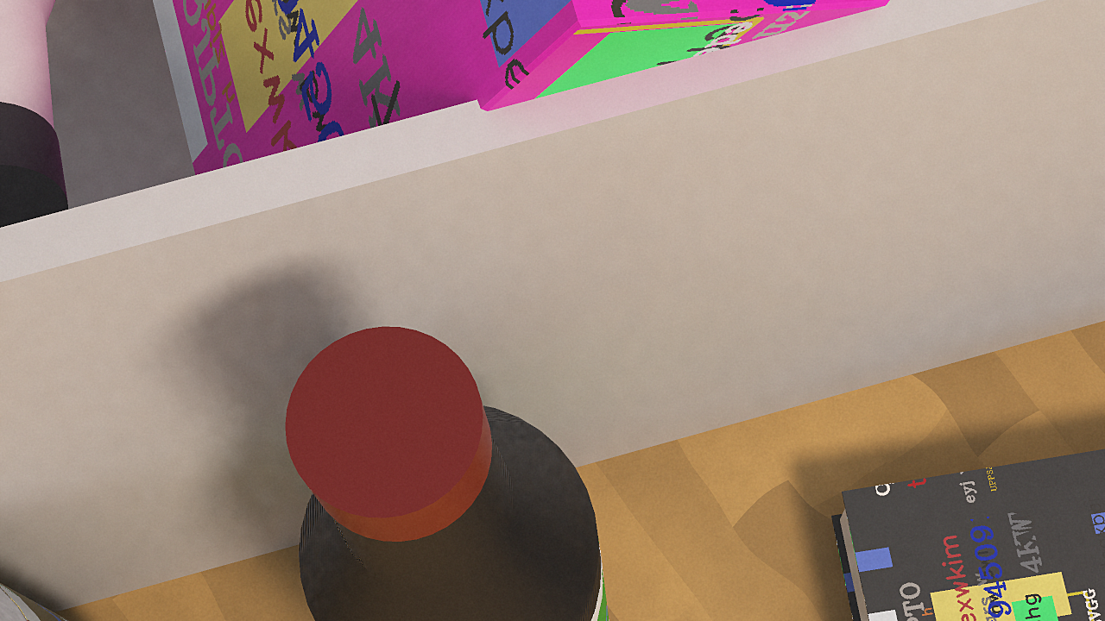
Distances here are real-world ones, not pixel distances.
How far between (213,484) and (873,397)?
7.44 inches

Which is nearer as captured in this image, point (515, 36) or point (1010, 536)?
point (515, 36)

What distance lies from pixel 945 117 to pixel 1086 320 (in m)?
0.188

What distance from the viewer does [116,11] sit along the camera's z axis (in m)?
0.558

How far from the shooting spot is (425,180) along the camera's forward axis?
0.994 feet

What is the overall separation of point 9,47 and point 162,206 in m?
0.103

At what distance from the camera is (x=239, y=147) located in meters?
0.395

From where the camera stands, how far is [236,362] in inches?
14.11

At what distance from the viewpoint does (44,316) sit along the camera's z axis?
1.026 ft

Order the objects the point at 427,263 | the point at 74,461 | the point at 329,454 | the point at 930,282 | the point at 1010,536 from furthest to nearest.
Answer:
the point at 1010,536 → the point at 930,282 → the point at 74,461 → the point at 427,263 → the point at 329,454

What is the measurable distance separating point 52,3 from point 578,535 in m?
0.174

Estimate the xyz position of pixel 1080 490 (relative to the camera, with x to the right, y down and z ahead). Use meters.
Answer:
(0.136, 0.047, 0.467)

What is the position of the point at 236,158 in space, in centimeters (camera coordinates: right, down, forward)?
(-7.0, -3.4, 39.8)

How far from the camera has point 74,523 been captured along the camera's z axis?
0.429 metres

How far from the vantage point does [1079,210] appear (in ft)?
1.356

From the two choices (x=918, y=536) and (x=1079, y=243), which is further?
(x=918, y=536)

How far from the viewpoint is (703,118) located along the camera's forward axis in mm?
310

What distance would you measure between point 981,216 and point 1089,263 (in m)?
0.070

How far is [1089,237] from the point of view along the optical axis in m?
0.435

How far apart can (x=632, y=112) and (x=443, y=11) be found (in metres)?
0.037

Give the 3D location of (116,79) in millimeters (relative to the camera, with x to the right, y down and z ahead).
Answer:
(-133, -70, 550)

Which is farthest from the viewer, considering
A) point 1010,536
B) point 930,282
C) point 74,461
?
point 1010,536
